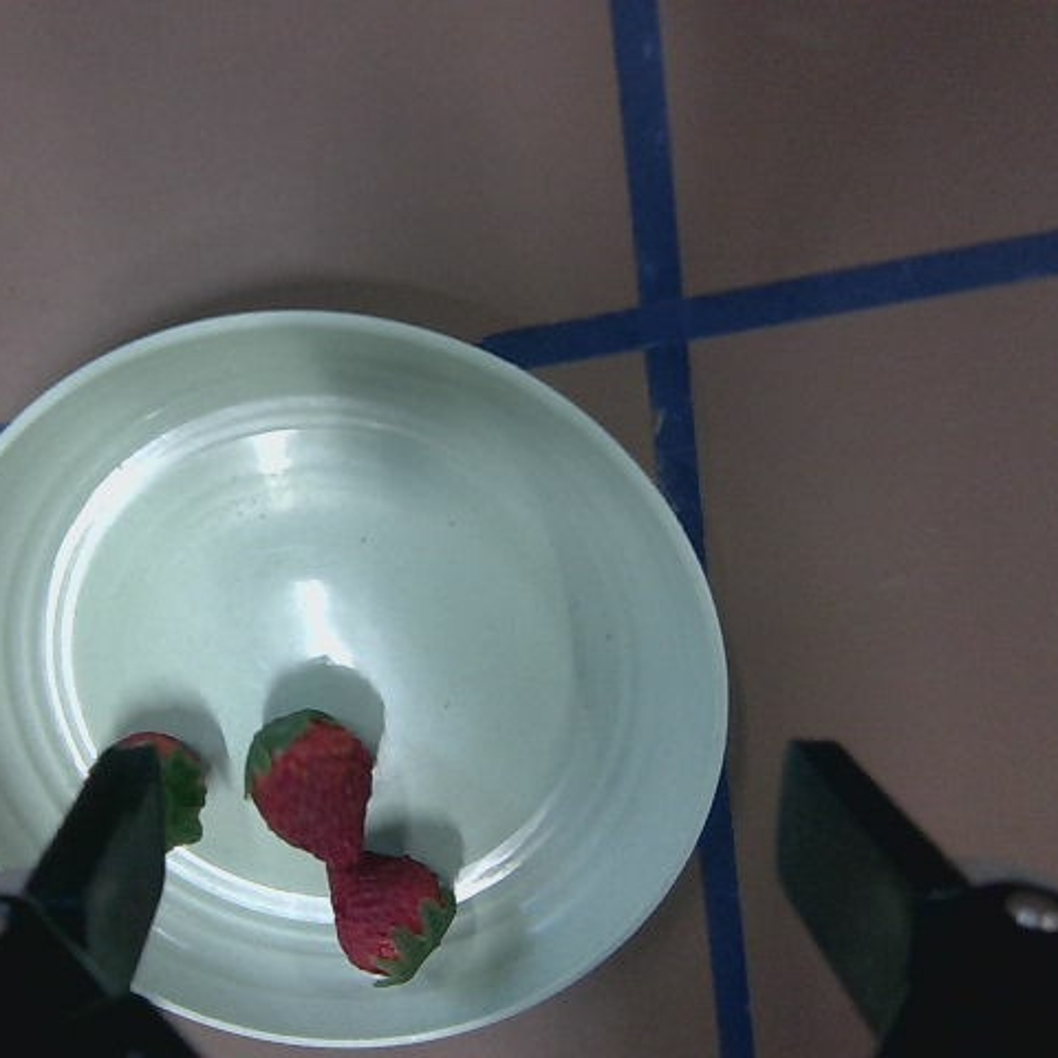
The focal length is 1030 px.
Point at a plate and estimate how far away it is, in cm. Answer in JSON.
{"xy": [261, 516], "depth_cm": 25.6}
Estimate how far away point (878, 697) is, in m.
0.27
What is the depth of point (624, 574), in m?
0.25
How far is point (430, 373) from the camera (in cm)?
23.0
